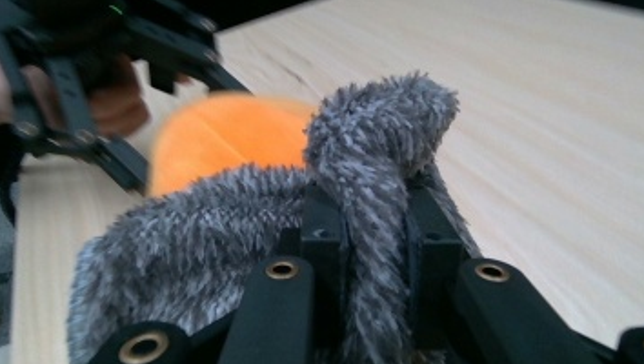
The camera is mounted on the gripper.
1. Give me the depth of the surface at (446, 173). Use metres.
0.271 m from the camera.
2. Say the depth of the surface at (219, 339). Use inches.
Its depth is about 2.6 in.
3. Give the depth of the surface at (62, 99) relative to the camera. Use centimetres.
Estimated at 18.0 cm.
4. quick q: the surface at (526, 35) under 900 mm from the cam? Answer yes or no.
Yes.
